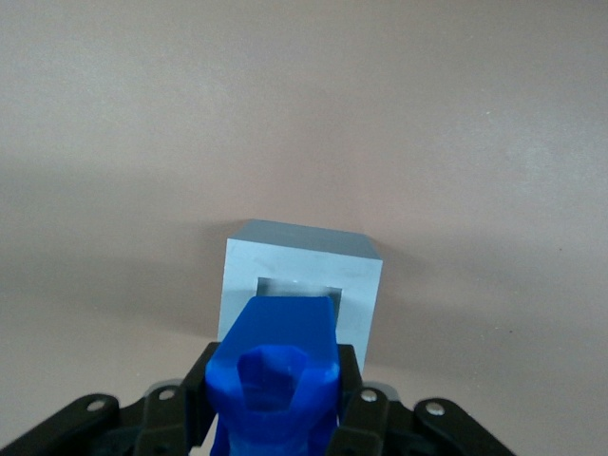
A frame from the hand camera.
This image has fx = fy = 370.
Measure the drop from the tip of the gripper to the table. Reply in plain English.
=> The tool tip's height over the table is 13.9 cm.
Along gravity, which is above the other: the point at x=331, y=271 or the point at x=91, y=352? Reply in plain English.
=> Of the point at x=331, y=271 and the point at x=91, y=352, the point at x=331, y=271 is higher.
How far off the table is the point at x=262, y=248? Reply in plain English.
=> Relative to the table, the height of the point at x=262, y=248 is 7.7 cm.
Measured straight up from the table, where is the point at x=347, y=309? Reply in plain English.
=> Relative to the table, the height of the point at x=347, y=309 is 7.8 cm.
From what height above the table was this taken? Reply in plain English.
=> The lens's height over the table is 28.2 cm.
